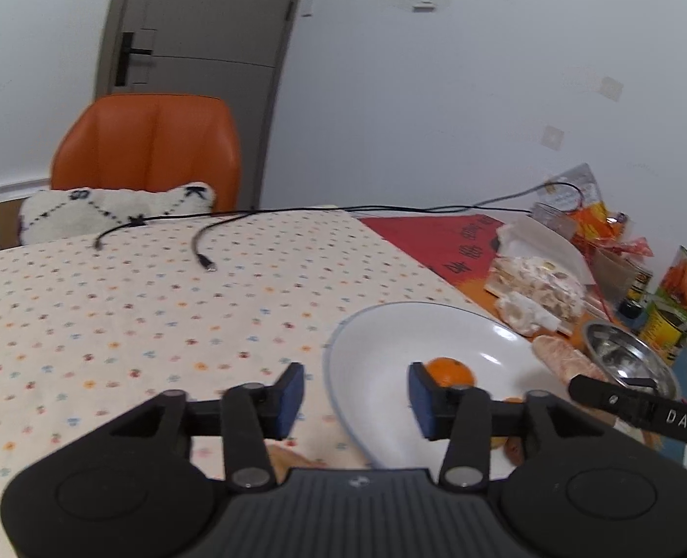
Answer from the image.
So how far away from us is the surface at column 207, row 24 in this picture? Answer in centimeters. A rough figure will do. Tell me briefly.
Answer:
The distance between the lens and the surface at column 207, row 24 is 125 centimeters.
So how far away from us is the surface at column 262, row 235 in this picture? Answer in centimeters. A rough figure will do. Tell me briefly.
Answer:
The distance between the lens and the surface at column 262, row 235 is 49 centimeters.
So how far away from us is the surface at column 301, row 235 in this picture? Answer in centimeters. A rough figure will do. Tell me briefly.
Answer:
The distance between the lens and the surface at column 301, row 235 is 50 centimeters.
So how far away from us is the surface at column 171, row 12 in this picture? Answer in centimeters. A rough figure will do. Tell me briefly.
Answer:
The distance between the lens and the surface at column 171, row 12 is 111 centimeters.
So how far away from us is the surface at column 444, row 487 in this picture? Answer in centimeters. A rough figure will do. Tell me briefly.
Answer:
The distance between the lens and the surface at column 444, row 487 is 6 centimeters.
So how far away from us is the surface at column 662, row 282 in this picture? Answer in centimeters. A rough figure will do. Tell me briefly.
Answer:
The distance between the lens and the surface at column 662, row 282 is 54 centimeters.
